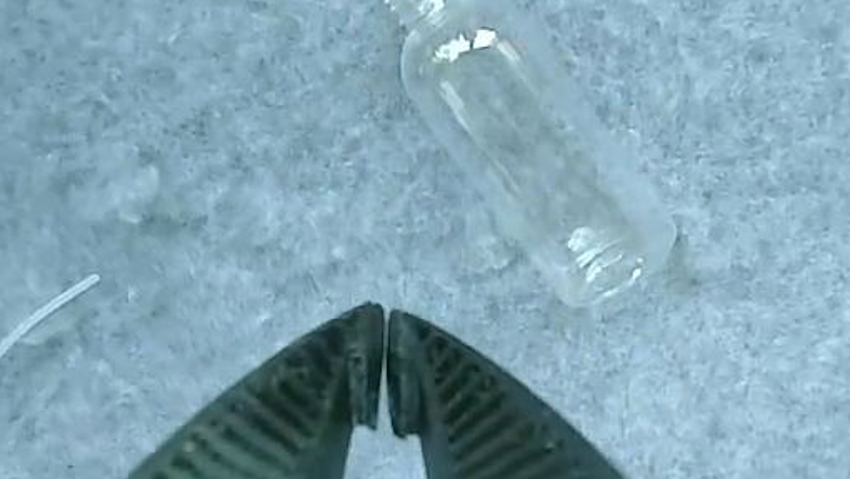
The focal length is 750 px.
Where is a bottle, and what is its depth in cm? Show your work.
Location: (485, 80)
Endpoints: (460, 166), (575, 87)
Apparent size = sqrt((575 - 460)^2 + (166 - 87)^2) = 140 px
Physical size: about 4.5 cm
Depth = focal length * physical size / apparent size = 750 * 4.5 / 140 = 24.1 cm
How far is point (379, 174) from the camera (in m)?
0.249
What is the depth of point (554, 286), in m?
0.253
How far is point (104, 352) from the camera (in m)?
0.267
